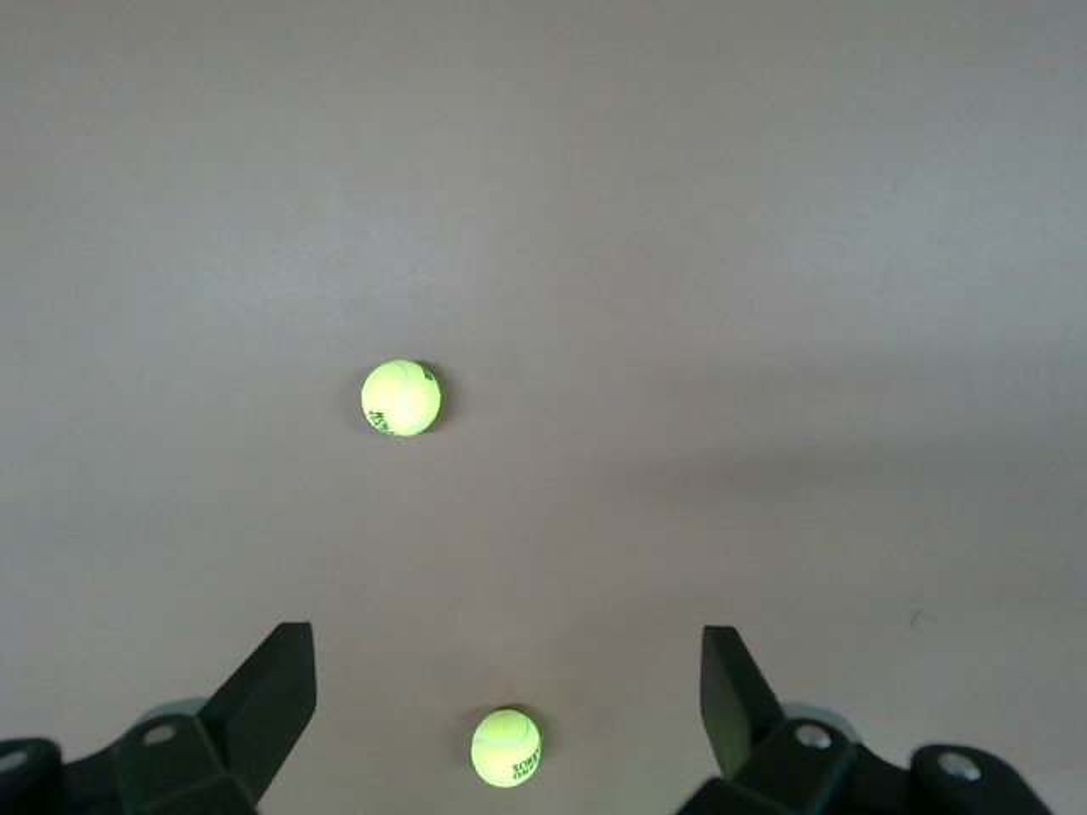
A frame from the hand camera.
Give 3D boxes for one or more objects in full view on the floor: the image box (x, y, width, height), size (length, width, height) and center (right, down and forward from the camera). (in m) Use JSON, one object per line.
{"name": "yellow tennis ball", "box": [360, 360, 82, 76], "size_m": [0.063, 0.063, 0.058], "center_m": [-0.124, -0.010, 0.593]}
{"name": "yellow tennis ball", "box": [470, 708, 72, 80], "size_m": [0.065, 0.056, 0.060], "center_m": [-0.035, 0.329, 0.642]}

